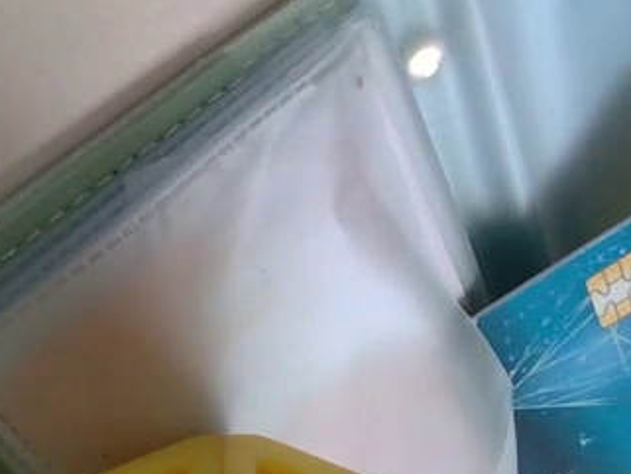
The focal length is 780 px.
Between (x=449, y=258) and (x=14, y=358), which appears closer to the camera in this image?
(x=14, y=358)

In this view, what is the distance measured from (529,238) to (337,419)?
4.2 centimetres

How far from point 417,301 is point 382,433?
0.78 inches

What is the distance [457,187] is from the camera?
109 millimetres

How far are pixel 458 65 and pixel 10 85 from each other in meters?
0.057

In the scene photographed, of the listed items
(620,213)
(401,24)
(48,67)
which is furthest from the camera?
(620,213)

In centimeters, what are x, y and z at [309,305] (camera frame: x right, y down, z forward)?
(-0.1, 0.8, 9.5)

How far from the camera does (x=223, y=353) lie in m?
0.091

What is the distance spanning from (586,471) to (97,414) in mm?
87

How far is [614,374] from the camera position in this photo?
4.92 inches

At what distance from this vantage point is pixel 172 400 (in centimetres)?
9.0

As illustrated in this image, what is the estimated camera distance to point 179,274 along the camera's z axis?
0.276 feet

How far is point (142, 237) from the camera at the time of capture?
3.17 inches

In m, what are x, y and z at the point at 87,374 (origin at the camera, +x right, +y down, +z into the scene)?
(-0.025, 0.015, 0.083)

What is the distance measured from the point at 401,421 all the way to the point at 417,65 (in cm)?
4.8

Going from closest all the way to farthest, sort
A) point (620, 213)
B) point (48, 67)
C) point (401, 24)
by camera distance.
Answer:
point (48, 67)
point (401, 24)
point (620, 213)

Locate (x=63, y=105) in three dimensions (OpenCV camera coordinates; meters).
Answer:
(-0.026, -0.013, 0.076)

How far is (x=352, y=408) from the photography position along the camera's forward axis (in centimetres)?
10.5

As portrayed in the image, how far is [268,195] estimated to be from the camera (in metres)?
0.087

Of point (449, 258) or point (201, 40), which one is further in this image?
point (449, 258)

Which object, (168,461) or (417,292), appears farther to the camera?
(417,292)

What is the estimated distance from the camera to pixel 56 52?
0.073 m

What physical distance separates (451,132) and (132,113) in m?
0.044
